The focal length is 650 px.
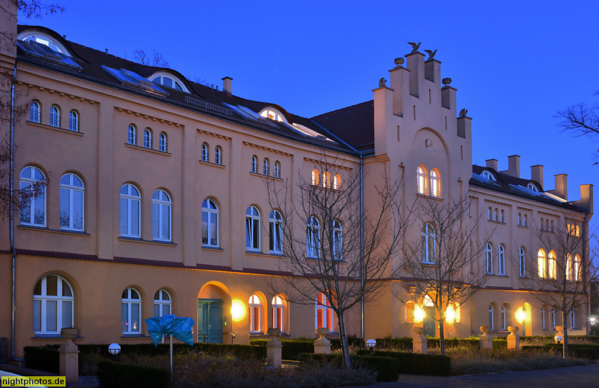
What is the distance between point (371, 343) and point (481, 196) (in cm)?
2061

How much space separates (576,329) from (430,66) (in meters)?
26.4

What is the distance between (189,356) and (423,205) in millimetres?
19438

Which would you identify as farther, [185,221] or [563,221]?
[563,221]

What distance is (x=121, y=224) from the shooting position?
83.4 feet

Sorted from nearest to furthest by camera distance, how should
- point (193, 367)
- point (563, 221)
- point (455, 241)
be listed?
1. point (193, 367)
2. point (455, 241)
3. point (563, 221)

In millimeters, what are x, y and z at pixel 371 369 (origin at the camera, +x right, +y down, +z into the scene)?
(2321, 5675, 20906)

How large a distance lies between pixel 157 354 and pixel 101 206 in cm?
619

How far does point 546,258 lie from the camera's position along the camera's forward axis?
49.4 metres

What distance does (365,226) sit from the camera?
111ft

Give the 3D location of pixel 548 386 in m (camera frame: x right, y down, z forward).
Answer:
(7.77, 6.02, 20.16)

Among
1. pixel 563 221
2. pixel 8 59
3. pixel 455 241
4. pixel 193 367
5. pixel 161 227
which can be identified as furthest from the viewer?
pixel 563 221

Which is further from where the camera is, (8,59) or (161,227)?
(161,227)

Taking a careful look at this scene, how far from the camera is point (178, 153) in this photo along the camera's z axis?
27562 millimetres

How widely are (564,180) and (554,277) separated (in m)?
13.1

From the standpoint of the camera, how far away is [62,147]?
23562 mm

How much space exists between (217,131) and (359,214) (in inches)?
384

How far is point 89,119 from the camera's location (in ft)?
80.4

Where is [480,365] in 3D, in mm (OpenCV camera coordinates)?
(6881, 6525, 24531)

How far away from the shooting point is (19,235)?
861 inches

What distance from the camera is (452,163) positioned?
128 ft

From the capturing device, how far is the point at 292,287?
3144 centimetres

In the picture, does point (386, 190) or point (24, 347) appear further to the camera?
point (386, 190)
